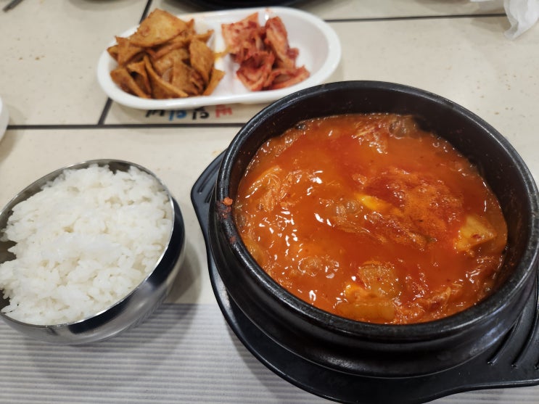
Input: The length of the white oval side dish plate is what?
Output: 6.7 inches
